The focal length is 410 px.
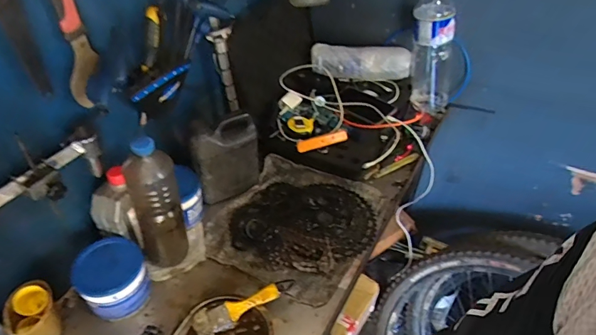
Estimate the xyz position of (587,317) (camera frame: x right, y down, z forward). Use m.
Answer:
(0.160, 0.083, 0.227)

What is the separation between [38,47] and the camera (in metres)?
0.52

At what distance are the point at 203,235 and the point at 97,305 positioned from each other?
0.733 feet

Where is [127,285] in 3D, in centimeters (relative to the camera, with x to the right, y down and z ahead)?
(-26.3, 18.1, 63.2)

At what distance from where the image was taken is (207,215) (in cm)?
82.9

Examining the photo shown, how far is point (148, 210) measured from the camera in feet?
2.13

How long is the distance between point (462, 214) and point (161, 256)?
92.0 centimetres

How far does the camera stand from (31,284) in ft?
1.98

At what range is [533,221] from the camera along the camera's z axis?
3.834 ft

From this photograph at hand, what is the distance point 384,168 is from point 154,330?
558mm

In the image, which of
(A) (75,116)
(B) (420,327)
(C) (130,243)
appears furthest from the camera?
(B) (420,327)

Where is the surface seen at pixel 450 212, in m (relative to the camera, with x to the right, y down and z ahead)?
(0.473, 0.139, 1.271)

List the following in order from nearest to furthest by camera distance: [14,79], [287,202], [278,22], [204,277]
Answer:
1. [14,79]
2. [204,277]
3. [287,202]
4. [278,22]

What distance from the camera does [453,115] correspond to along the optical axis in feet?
3.47

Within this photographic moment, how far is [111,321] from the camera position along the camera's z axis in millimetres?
669

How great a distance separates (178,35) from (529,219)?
106.0 cm

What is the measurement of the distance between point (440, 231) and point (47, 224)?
1.12 meters

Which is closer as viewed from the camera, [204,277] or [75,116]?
[75,116]

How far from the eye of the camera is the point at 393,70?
40.37 inches

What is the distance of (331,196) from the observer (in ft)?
2.81

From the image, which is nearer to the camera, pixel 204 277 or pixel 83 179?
pixel 83 179

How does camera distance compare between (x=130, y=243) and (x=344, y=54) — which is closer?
(x=130, y=243)

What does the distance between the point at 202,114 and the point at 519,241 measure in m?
0.88
